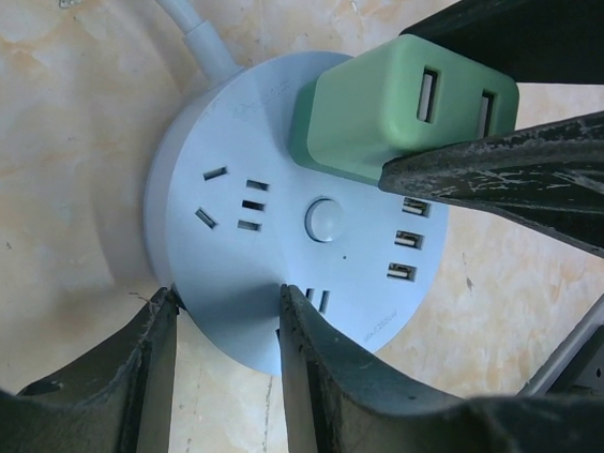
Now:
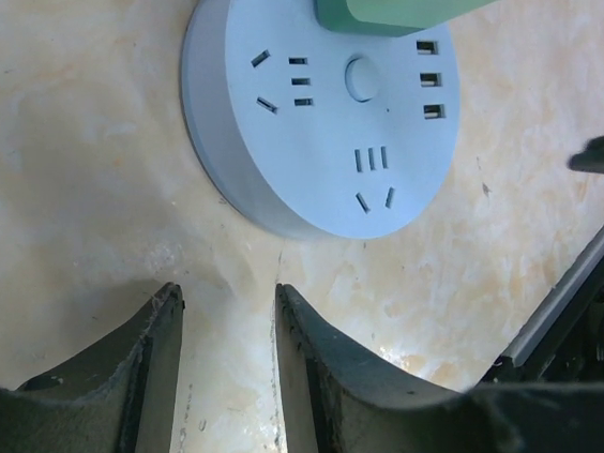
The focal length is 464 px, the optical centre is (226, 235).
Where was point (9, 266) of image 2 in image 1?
[45, 308]
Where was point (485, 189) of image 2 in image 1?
[469, 282]
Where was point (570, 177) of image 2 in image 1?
[545, 279]
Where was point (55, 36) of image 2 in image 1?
[114, 113]
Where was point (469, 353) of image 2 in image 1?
hidden
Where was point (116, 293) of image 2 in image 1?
hidden
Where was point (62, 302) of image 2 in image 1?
[86, 347]
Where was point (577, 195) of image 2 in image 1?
[551, 297]
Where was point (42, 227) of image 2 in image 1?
[79, 276]
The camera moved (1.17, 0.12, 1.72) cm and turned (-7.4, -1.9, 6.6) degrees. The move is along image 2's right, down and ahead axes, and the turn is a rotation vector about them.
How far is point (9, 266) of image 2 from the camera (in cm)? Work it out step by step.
Match in image 1: (45, 308)
Lens distortion: small
With the camera's turn undone = (45, 308) rotated by (7.4, 1.9, -6.6) degrees = (71, 266)
Shift in x = 71 - 9 = 62 px
Pixels from centre = 71 - 226 = -155 px
Depth = (focal length * move right - pixels from centre * move ahead) / shift = (464 * 1.17 - (-155) * 1.72) / 62 = (542.88 - (-266.6)) / 62 = 809.48 / 62 = 13.1 cm
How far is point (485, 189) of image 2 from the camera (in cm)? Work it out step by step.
Match in image 1: (469, 282)
Lens distortion: small
With the camera's turn undone = (469, 282) rotated by (7.4, 1.9, -6.6) degrees = (489, 193)
Shift in x = 489 - 485 = 4 px, too small to triangulate
Depth by eye ~ 24.2 cm
